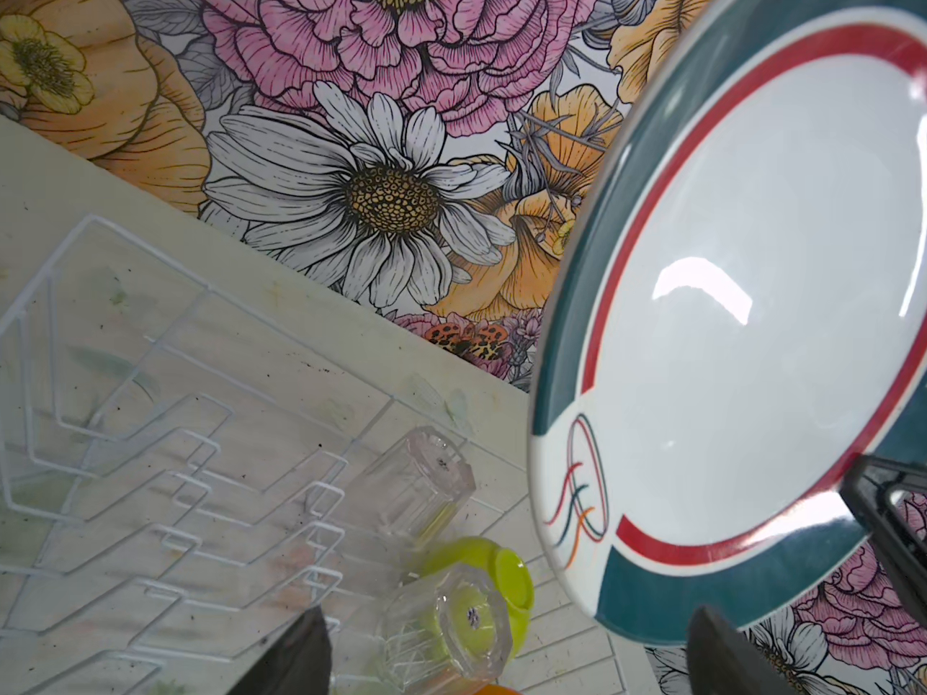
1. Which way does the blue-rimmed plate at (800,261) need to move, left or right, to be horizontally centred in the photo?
left
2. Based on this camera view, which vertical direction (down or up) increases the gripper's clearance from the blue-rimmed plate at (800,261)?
down
